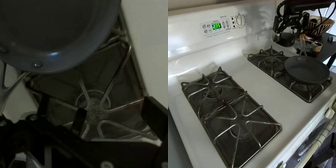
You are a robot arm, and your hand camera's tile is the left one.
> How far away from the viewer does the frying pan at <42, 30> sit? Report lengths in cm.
Roughly 27.0 centimeters.
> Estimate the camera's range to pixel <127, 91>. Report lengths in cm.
Estimated at 35.8 centimeters.
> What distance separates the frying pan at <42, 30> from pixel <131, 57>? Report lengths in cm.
approx 16.9 centimeters
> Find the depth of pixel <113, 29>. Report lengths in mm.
That's 310 millimeters.
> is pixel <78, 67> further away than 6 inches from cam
yes
